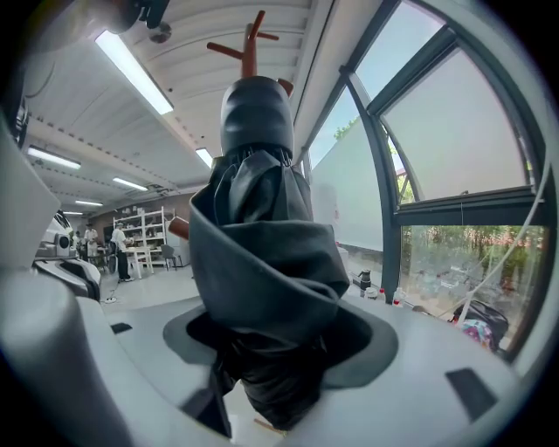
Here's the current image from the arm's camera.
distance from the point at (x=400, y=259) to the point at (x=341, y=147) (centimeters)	132.6
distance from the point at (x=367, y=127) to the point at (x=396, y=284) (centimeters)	119.6
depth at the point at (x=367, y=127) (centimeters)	77.4
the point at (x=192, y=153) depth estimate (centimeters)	208.2
